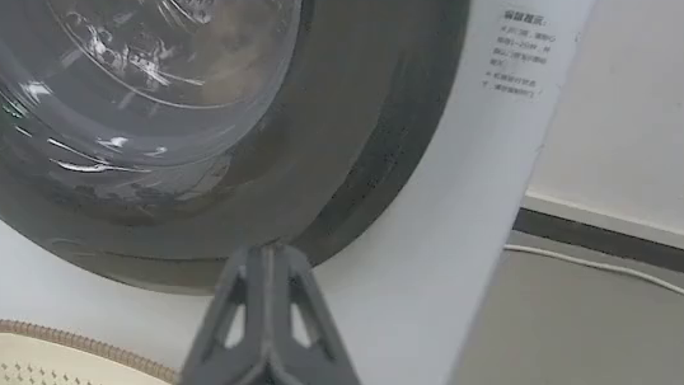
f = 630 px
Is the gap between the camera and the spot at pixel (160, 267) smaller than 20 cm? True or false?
False

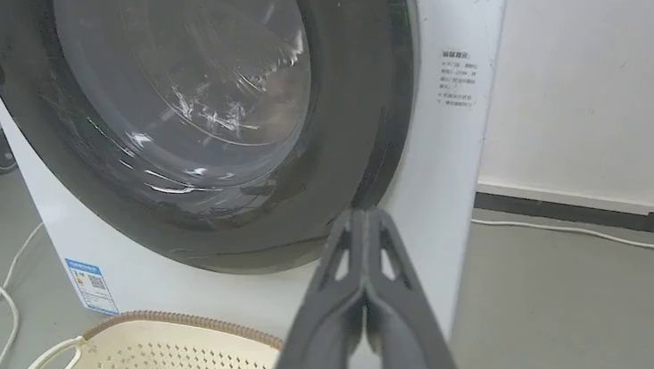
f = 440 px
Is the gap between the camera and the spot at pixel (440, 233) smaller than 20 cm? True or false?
False

